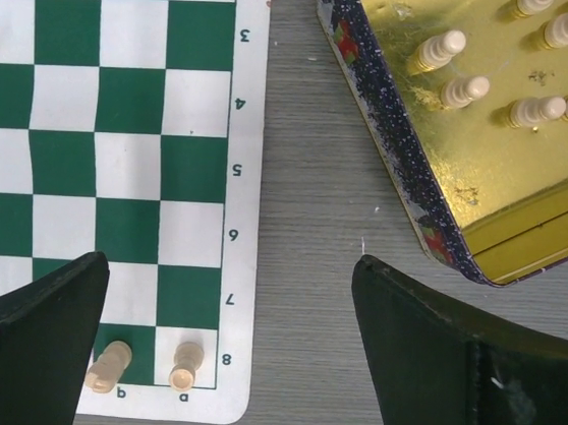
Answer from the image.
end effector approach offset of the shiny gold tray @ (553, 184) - 0.083 m
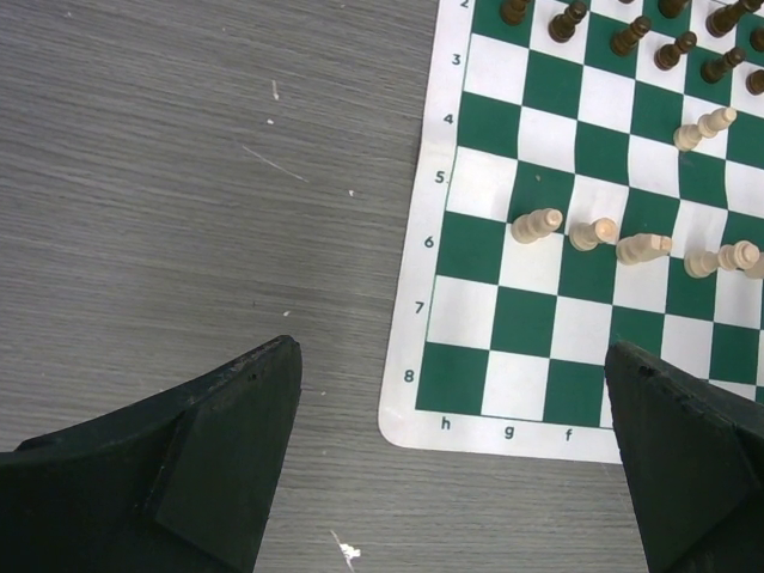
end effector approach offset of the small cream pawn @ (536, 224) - 0.121 m
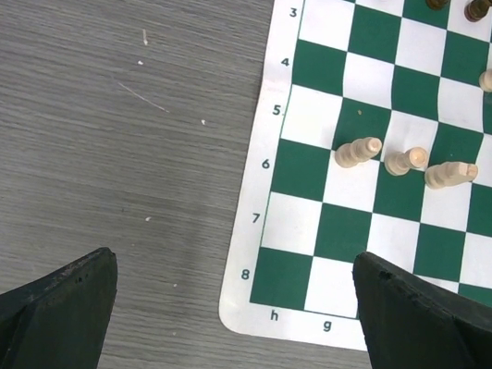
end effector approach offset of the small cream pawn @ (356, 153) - 0.107 m
